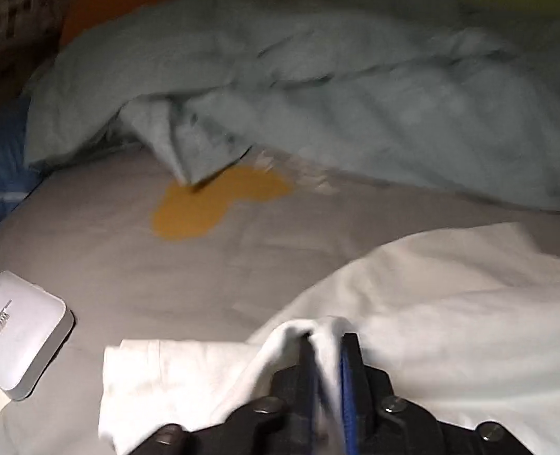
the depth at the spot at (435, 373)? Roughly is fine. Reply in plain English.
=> The photo places the spot at (435, 373) at a depth of 4 in.
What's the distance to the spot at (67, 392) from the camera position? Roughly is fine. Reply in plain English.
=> From the viewpoint of this photo, the spot at (67, 392) is 6 in away.
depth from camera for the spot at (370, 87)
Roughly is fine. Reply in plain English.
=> The distance from the camera to the spot at (370, 87) is 14 in.
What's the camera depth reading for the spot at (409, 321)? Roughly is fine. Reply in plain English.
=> The spot at (409, 321) lies at roughly 5 in from the camera.
